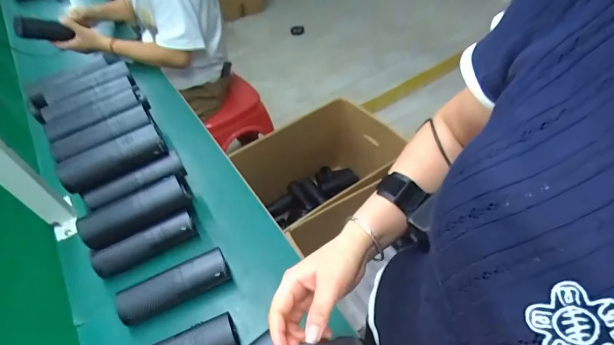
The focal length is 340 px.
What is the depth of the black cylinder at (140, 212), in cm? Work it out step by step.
Edges: (81, 239), (186, 190)
True span ≈ 19.0 cm
Apparent span = √((186 - 81)² + (239 - 190)²) = 116 px
Distance = focal length · true span / apparent span = 340 · 19.0 / 116 = 55.7 cm
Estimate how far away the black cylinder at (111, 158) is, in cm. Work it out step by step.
Edges: (60, 182), (161, 138)
True span ≈ 18.9 cm
Apparent span = √((161 - 60)² + (182 - 138)²) = 110 px
Distance = focal length · true span / apparent span = 340 · 18.9 / 110 = 58.4 cm
